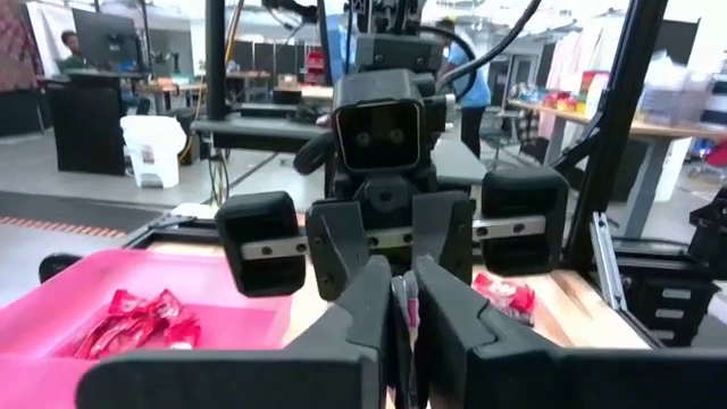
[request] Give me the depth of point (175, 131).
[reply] 3.338 meters
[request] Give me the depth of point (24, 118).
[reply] 4.375 meters
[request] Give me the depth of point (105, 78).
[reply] 3.583 meters
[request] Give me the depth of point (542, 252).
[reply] 0.206 meters
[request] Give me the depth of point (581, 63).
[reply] 3.469 meters
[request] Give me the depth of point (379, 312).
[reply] 0.071 meters
